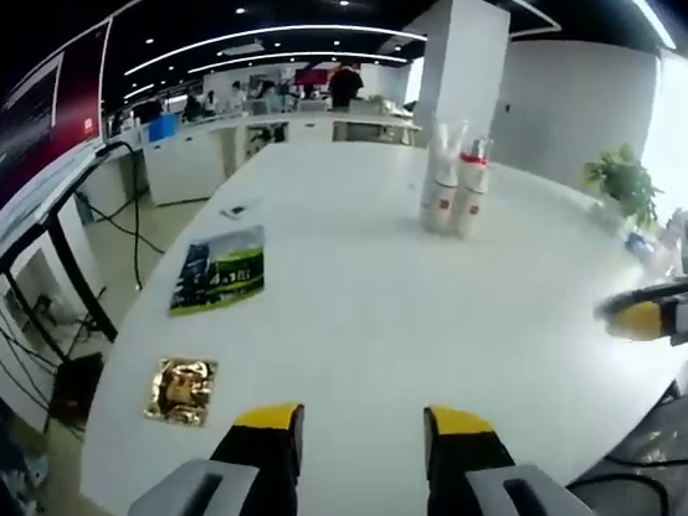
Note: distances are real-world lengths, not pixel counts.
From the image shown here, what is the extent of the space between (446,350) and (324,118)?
7.791 ft

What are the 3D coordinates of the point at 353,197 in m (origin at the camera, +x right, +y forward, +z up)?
(0.017, 0.496, 0.116)

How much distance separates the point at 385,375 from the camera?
195 mm

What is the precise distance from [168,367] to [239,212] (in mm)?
307

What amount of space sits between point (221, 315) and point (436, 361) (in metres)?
0.212

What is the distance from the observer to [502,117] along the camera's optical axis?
2636 millimetres

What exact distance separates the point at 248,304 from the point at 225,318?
0.029 meters

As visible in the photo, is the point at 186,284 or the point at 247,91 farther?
the point at 247,91

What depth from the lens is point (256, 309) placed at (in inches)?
9.92

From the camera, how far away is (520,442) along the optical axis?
0.436 ft

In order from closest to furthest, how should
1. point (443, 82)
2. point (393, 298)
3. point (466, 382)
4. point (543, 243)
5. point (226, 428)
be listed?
point (226, 428) → point (466, 382) → point (393, 298) → point (543, 243) → point (443, 82)

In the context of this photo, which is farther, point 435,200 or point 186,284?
point 435,200

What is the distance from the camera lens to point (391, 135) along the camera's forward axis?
10.422 ft

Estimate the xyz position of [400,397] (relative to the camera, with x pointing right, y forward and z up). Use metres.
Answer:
(0.043, 0.178, -0.107)

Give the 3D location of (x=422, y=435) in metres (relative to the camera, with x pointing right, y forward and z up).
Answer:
(0.055, 0.151, -0.127)

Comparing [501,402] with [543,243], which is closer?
[501,402]

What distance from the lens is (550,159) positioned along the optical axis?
2017 millimetres

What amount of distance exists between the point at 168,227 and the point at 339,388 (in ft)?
7.990

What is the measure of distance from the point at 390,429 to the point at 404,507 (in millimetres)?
61

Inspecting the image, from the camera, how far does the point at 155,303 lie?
25.2 cm

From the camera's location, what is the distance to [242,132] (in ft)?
9.441

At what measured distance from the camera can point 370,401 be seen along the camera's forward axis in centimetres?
17.6

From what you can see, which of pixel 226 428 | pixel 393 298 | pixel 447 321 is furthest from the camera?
pixel 393 298
